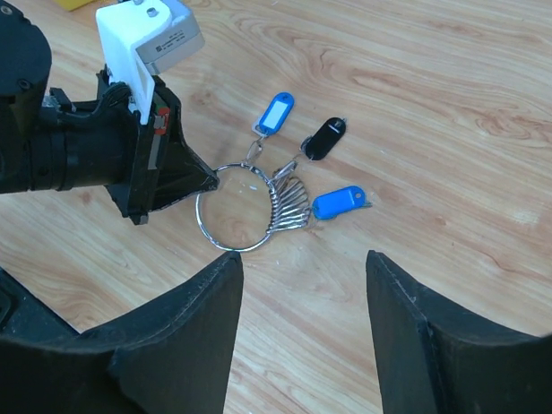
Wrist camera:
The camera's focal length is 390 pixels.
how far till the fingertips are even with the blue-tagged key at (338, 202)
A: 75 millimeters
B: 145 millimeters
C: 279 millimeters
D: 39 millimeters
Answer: B: 145 millimeters
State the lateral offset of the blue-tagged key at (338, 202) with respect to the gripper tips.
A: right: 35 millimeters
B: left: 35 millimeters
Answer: A: right: 35 millimeters
